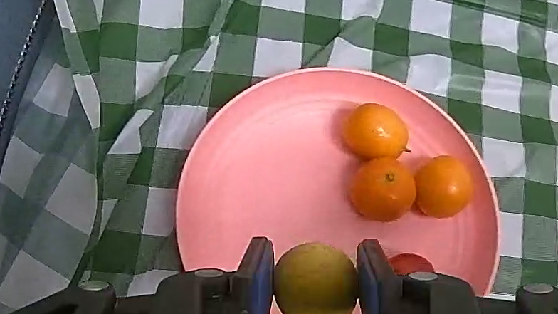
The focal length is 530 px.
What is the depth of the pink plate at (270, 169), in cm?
33.4
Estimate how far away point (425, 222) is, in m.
0.329
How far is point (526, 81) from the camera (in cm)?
40.0
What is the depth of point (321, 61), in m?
0.373
